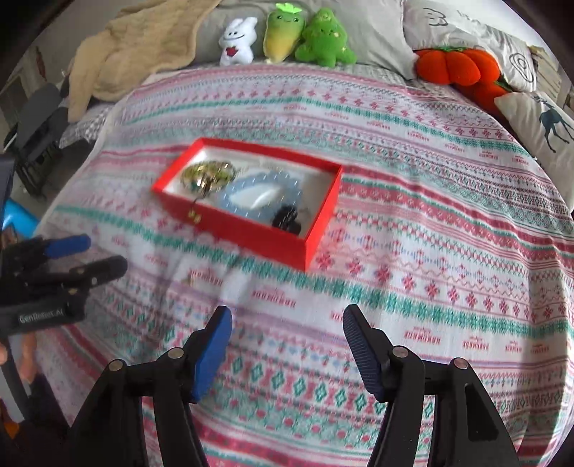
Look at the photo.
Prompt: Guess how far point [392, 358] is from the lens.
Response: Roughly 0.069 m.

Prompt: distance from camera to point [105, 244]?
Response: Roughly 0.220 m.

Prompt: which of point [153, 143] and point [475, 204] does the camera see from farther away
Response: Point [153, 143].

